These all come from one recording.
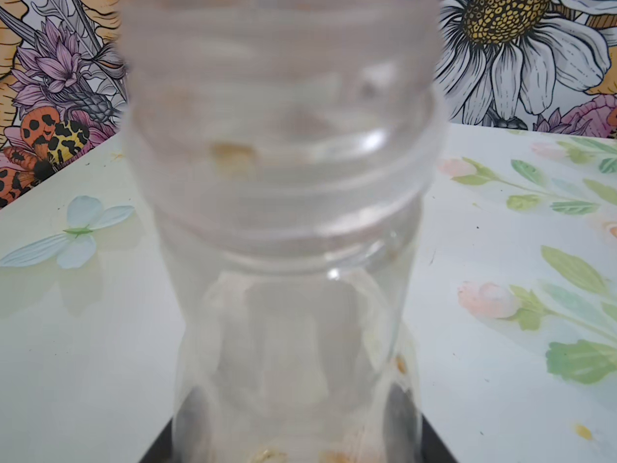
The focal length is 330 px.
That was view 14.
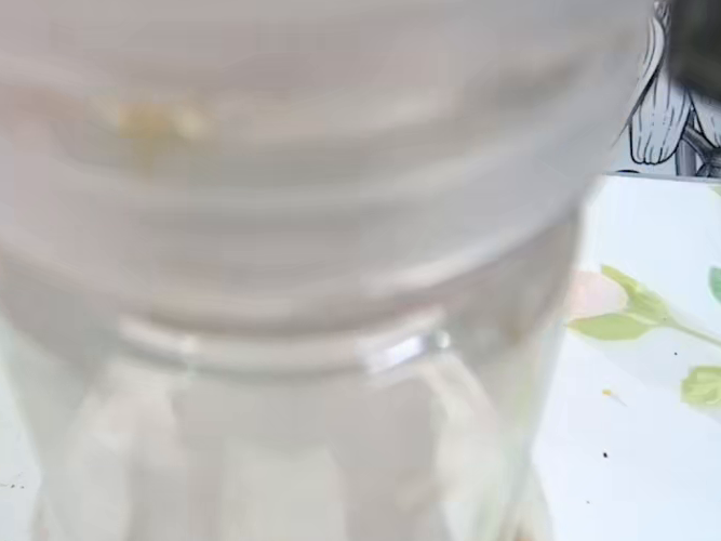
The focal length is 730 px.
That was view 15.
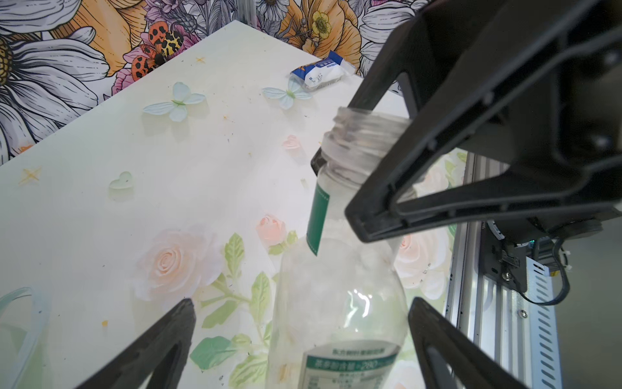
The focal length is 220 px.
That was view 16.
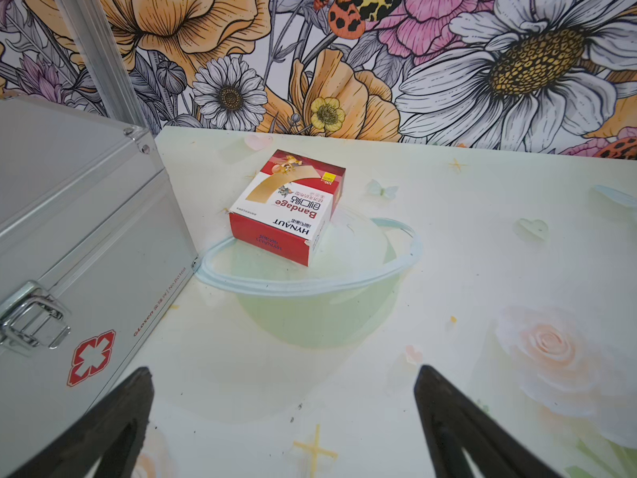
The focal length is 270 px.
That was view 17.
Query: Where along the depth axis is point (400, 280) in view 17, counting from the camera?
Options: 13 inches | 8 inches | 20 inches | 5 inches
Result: 13 inches
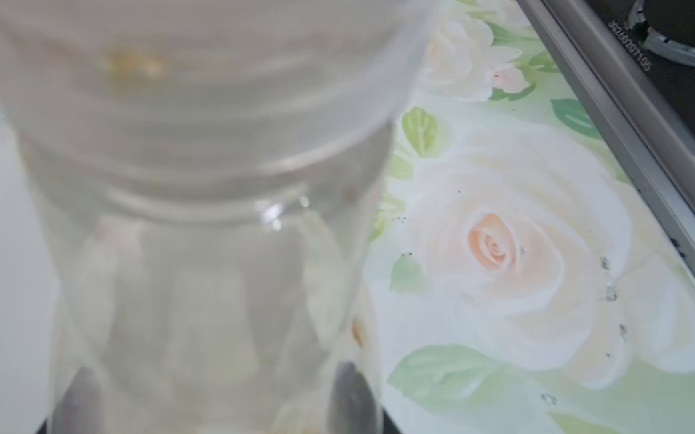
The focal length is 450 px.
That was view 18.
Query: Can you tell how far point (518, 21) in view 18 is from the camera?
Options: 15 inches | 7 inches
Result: 15 inches
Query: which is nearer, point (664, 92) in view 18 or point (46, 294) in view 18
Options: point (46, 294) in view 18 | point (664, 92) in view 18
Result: point (46, 294) in view 18
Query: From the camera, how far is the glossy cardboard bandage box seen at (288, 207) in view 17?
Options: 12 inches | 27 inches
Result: 12 inches
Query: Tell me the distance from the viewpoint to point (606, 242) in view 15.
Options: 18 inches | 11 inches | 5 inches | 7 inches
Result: 18 inches
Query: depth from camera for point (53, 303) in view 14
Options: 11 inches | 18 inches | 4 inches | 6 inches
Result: 11 inches
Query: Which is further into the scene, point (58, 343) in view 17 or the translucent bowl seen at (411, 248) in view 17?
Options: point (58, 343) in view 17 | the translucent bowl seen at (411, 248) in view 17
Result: the translucent bowl seen at (411, 248) in view 17
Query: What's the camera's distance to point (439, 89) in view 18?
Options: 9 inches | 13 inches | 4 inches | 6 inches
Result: 13 inches
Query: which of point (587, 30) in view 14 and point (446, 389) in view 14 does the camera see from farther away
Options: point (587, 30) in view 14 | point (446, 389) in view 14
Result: point (587, 30) in view 14
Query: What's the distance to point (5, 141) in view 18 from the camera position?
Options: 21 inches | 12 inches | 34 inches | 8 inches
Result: 12 inches
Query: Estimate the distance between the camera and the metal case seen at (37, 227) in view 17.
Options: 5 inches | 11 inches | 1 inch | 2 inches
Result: 5 inches
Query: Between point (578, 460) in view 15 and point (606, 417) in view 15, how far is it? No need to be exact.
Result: 1 inch
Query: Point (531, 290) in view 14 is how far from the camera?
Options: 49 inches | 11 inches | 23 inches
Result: 11 inches
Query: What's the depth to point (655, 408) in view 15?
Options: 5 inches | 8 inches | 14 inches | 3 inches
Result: 14 inches
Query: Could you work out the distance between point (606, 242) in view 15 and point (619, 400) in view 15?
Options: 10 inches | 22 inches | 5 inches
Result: 5 inches
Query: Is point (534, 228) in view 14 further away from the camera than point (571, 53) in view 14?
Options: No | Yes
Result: No
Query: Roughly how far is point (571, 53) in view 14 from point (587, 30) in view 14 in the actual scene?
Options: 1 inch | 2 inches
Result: 1 inch
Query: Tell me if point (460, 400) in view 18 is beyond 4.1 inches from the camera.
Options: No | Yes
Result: Yes
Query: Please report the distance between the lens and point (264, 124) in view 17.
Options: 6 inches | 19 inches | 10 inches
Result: 19 inches
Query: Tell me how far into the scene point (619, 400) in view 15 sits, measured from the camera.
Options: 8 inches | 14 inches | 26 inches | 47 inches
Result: 14 inches
